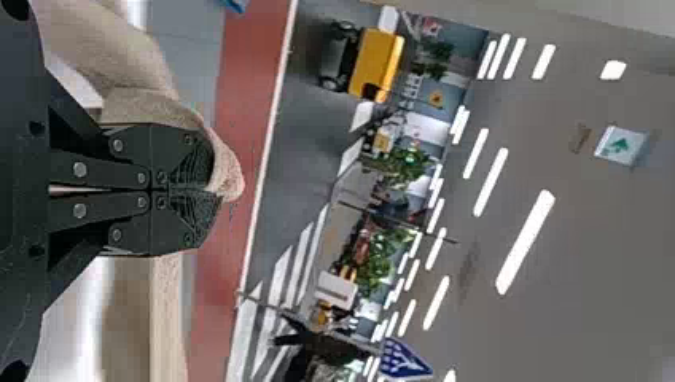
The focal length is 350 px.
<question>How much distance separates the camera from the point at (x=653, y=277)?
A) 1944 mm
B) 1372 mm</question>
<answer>A)</answer>
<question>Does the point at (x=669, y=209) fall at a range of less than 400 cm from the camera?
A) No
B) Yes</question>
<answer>B)</answer>
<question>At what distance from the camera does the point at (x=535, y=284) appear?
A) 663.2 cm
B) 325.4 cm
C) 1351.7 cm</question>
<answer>B)</answer>
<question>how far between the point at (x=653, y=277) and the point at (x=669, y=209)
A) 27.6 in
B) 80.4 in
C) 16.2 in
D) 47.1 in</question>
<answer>C)</answer>
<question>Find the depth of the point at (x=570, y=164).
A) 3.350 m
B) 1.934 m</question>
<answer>A)</answer>
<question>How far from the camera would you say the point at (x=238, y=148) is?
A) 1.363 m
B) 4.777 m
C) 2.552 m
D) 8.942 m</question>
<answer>C)</answer>
